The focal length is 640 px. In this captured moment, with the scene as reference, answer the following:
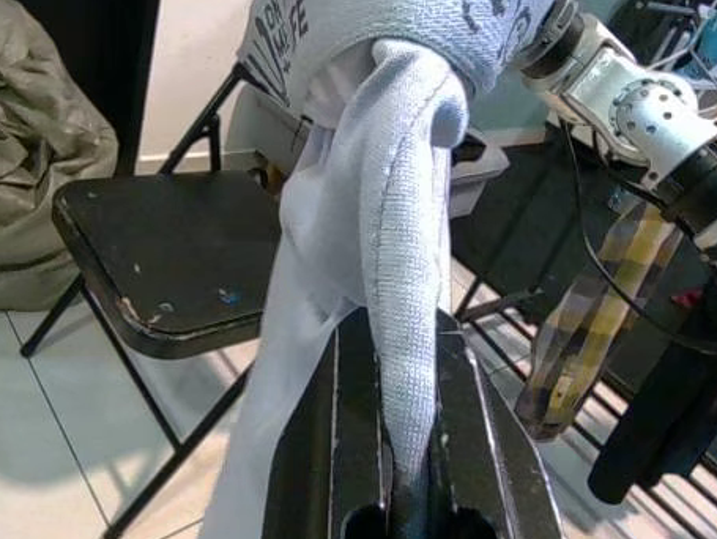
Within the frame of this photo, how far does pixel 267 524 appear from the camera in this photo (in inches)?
2.64

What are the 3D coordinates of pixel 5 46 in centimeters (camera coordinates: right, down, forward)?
(-58.3, -36.8, 101.2)

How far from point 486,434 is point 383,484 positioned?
0.013m

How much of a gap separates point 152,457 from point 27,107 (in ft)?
1.993

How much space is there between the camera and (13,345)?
1.086m

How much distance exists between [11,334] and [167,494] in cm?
39.9

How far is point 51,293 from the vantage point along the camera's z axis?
45.31 inches

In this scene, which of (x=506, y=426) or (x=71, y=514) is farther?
(x=71, y=514)

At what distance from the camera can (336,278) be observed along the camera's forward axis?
0.337ft

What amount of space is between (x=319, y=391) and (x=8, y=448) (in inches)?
42.10

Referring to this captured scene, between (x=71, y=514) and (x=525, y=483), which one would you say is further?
(x=71, y=514)

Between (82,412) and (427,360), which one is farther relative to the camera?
(82,412)

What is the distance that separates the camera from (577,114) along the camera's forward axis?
1.359 feet

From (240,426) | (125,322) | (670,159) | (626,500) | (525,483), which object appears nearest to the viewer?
(525,483)

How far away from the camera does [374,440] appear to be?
70 mm

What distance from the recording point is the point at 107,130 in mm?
1158

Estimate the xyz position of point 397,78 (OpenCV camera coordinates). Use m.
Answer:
(0.006, -0.028, 0.092)

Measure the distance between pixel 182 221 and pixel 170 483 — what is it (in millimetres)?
426

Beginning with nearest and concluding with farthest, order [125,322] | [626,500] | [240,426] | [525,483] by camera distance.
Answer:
1. [525,483]
2. [240,426]
3. [125,322]
4. [626,500]

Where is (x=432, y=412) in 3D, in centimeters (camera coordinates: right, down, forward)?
(0.8, 1.6, 7.4)

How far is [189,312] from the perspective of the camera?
2.766 ft

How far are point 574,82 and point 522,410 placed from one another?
1.082 m

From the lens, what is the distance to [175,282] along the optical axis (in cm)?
86.9
